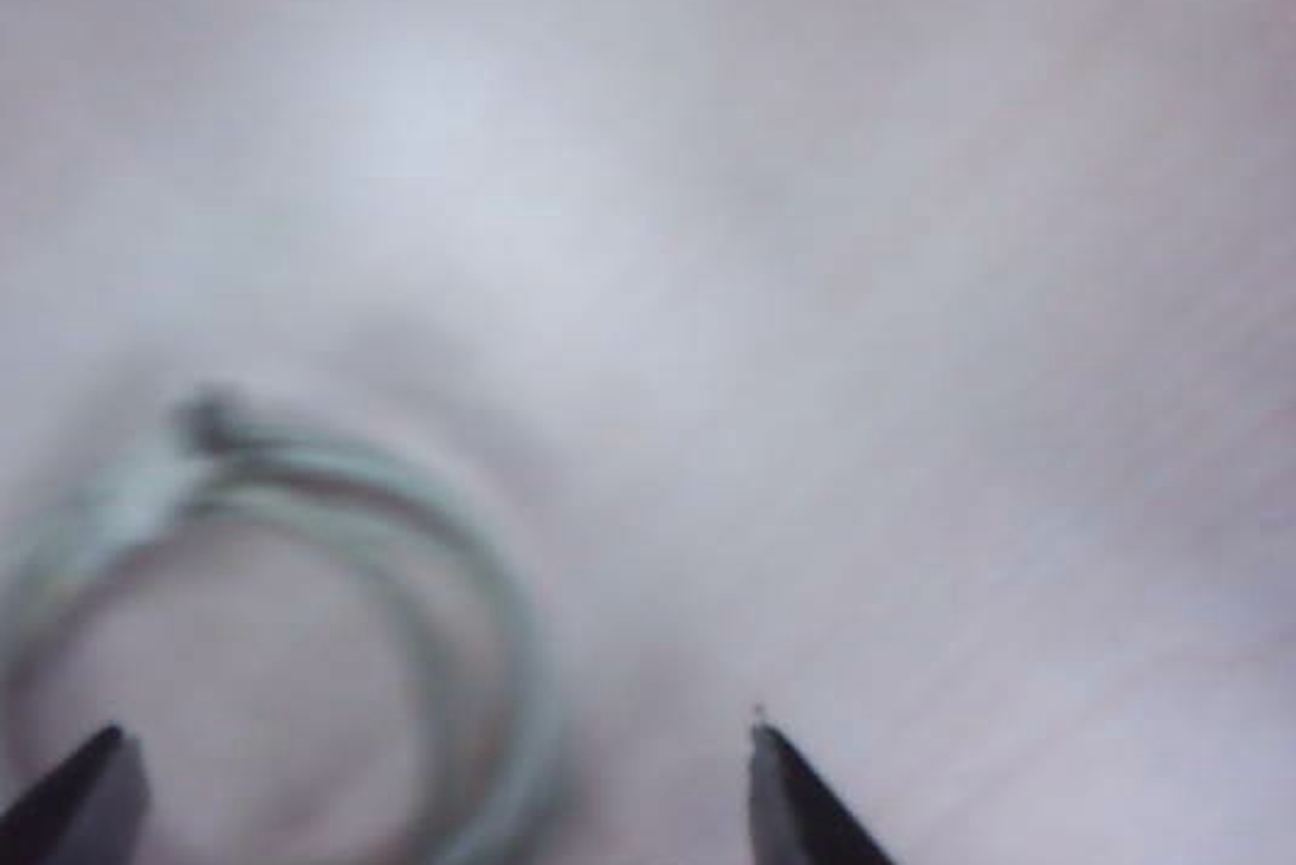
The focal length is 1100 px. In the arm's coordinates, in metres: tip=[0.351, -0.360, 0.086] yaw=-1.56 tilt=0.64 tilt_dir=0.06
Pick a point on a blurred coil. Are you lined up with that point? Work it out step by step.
Blurred coil: at (272, 652)
Where the gripper would land if lowered vertically: (483, 655)
Gap right in the picture ≈ -0.027 m
Gap up in the picture ≈ -0.001 m
Picture right, in the arm's axes = (cos(yaw), sin(yaw)) = (cos(-1.56), sin(-1.56)) = (0.011, -1.000)
Picture up, in the arm's axes = (-sin(yaw), cos(yaw)) = (1.000, 0.011)
Move = gap right · picture right + gap up · picture up = -0.027 · (0.011, -1.000) + (-0.001) · (1.000, 0.011) = (-0.001, 0.027) m
New position = tip + move = (0.351, -0.360) + (-0.001, 0.027) = (0.350, -0.333) m
Length of the move = √((-0.001)² + 0.027²) = 0.027 m
Lined up (within 0.02 m)? 0.027 ≥ 0.02, so no
